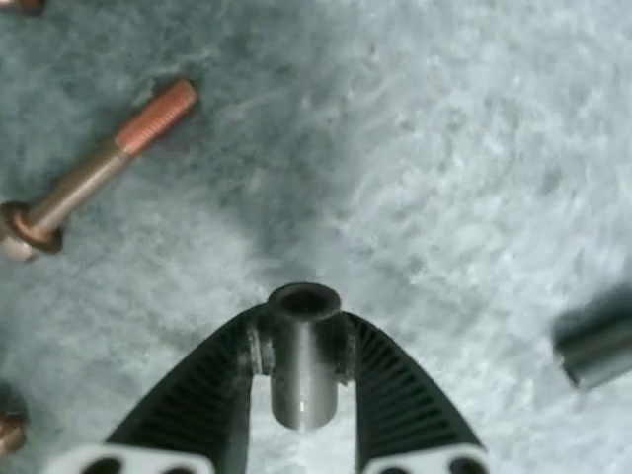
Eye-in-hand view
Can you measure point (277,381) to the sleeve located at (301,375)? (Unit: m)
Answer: 0.008m
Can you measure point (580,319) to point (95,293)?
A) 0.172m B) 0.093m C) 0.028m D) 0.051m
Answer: A) 0.172m
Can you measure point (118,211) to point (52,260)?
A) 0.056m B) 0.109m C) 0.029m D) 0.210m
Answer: C) 0.029m
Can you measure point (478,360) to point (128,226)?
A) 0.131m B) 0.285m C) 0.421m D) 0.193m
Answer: A) 0.131m
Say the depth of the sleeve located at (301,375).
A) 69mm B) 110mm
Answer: B) 110mm
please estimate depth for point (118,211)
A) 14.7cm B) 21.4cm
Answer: A) 14.7cm
